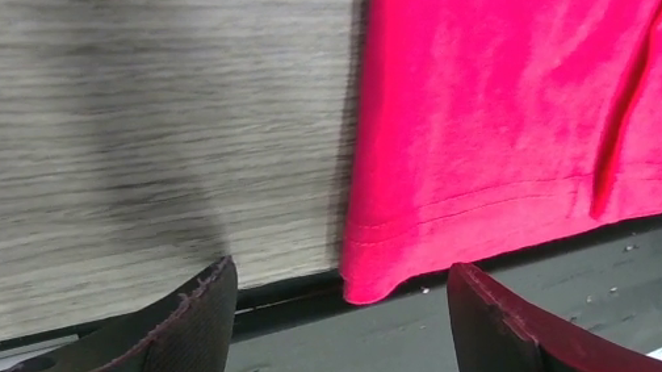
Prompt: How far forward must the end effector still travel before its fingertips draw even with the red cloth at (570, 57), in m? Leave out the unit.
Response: 0.065

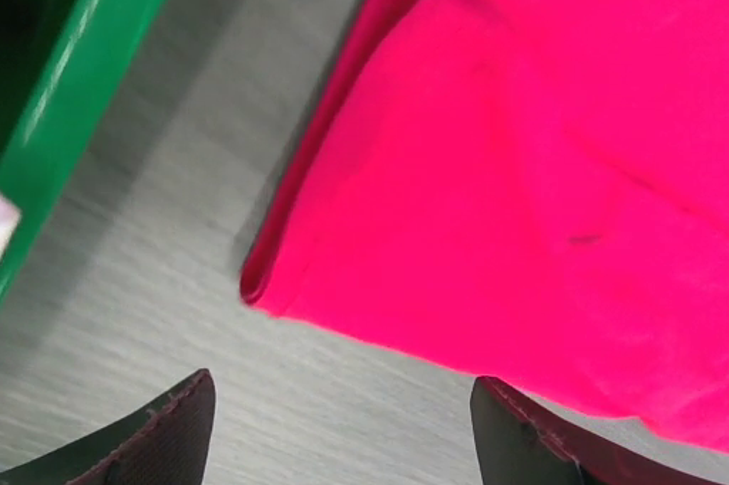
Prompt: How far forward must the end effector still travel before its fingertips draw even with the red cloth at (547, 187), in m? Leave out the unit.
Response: 0.088

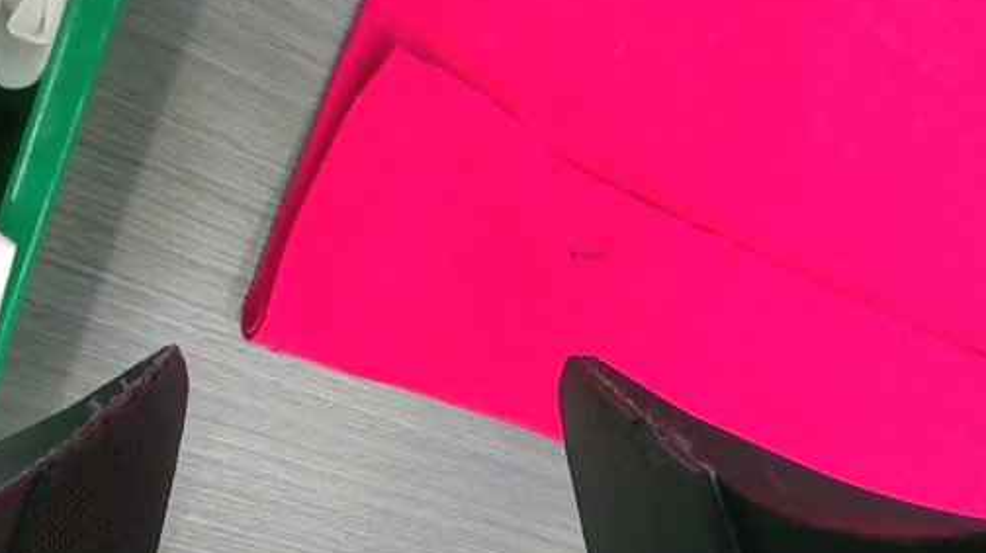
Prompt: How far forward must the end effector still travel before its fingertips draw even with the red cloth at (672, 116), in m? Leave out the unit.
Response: 0.155

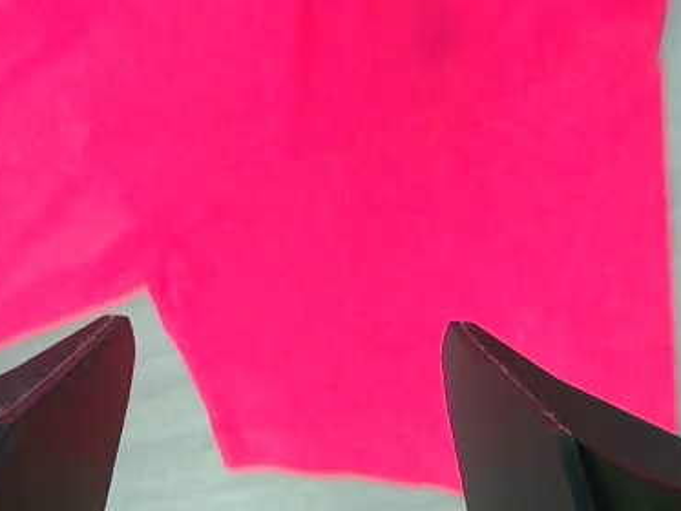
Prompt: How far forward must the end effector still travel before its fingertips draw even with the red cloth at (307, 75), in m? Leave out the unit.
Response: 0.130

